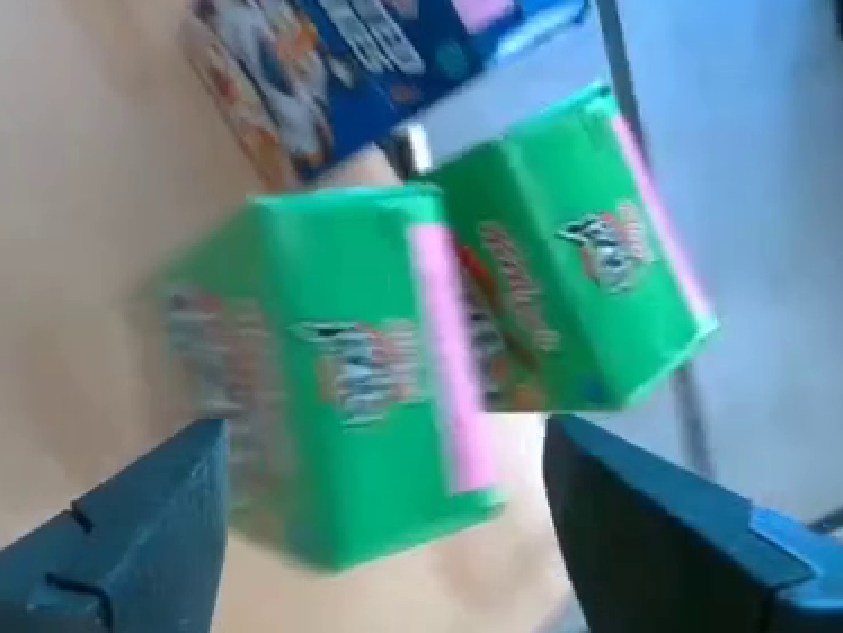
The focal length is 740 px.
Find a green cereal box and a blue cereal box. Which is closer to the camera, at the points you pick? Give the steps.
Green cereal box: pixel (314, 293), depth: about 13.4 cm
Blue cereal box: pixel (359, 7), depth: about 18.1 cm
Comparison: 13.4 < 18.1
Closer: green cereal box
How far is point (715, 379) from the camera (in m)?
1.970
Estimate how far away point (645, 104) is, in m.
1.949
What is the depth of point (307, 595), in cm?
26.0
